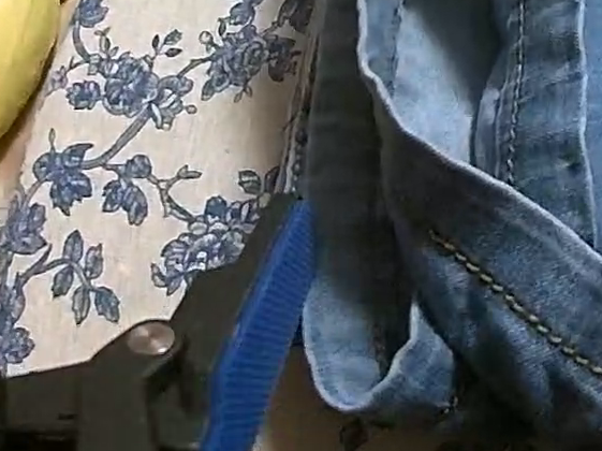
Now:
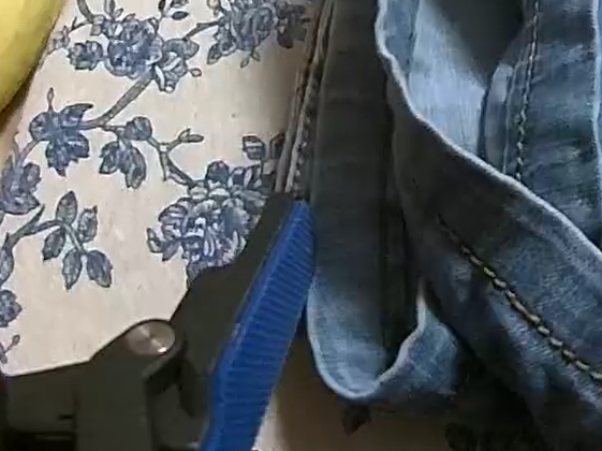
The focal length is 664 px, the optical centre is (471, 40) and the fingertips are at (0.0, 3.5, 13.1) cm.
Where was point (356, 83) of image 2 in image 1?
[344, 110]
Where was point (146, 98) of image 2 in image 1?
[144, 136]
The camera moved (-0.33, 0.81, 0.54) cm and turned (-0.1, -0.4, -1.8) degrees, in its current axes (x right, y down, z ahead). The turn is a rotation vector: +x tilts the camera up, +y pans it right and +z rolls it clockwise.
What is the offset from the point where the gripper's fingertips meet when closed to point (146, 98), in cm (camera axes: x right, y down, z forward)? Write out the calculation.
Match in image 1: (144, 136)
Lens distortion: too large to triangulate
Depth by eye ≈ 16.5 cm
Right of the camera ≈ -8.9 cm
Down from the camera ≈ 1.6 cm
From the fingertips = (right, down, depth) - fingertips = (-8.9, 1.6, 16.5) - (0.0, 3.5, 13.1) = (-8.9, -1.9, 3.4) cm
Between the fingers? no
